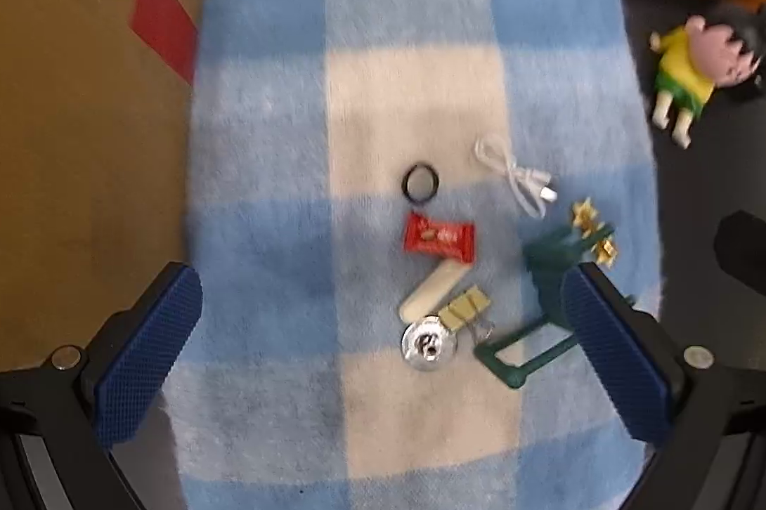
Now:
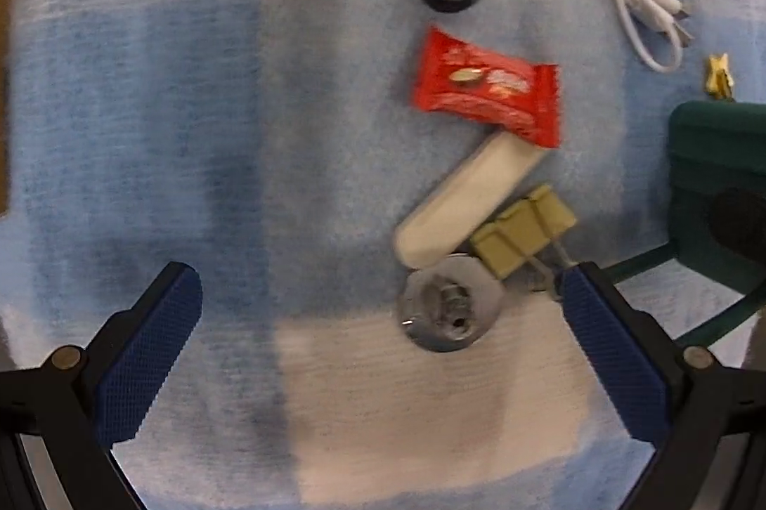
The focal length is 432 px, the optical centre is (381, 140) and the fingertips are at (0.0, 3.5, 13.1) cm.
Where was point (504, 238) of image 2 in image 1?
[452, 311]
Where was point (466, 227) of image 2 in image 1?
[432, 304]
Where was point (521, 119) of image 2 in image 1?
[456, 252]
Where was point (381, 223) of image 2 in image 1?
[391, 303]
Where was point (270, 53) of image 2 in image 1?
[337, 226]
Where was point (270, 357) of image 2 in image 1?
[336, 375]
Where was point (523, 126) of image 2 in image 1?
[457, 256]
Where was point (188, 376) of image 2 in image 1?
[288, 389]
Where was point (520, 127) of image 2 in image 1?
[455, 256]
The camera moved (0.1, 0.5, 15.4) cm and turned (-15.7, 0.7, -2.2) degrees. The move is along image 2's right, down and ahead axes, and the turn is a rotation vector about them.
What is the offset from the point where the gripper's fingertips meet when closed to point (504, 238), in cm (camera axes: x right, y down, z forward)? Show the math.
Match in image 1: (452, 311)
Lens distortion: small
With the camera's turn undone = (452, 311) rotated by (15.7, -0.7, 2.2) degrees = (438, 187)
Shift in x = 438 - 504 = -66 px
Pixels from centre = 438 - 381 = 57 px
Depth = (focal length · move right - pixels from centre · move ahead) / shift = (432 · 0.1 - 57 · 15.4) / (-66) = (43.2 - 877.8) / (-66) = -834.6 / (-66) = 12.6 cm
Right of the camera ≈ 3.8 cm
Down from the camera ≈ 3.0 cm
Offset = (right, down, depth) - fingertips = (3.8, 3.0, 12.6) - (0.0, 3.5, 13.1) = (3.8, -0.5, -0.5) cm
If I closed now, would that point be between the fingertips? maybe
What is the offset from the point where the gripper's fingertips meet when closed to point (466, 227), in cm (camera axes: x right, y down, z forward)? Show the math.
Match in image 1: (432, 304)
Lens distortion: too large to triangulate
Estimated depth ≈ 13.0 cm
Right of the camera = (x - centre x) · depth / focal length = (466 - 381) · 13.0 / 432 = 2.6 cm
Down from the camera = (y - centre y) · depth / focal length = (227 - 140) · 13.0 / 432 = 2.6 cm
Offset = (right, down, depth) - fingertips = (2.6, 2.6, 13.0) - (0.0, 3.5, 13.1) = (2.6, -0.9, -0.1) cm
If I closed now, would that point be between the fingertips? maybe
